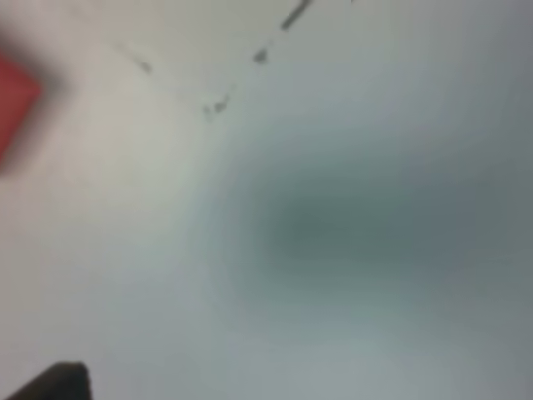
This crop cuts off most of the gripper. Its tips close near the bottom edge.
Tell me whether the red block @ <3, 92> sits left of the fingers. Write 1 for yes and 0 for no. 1
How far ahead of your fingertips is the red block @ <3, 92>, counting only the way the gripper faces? 3.8 inches
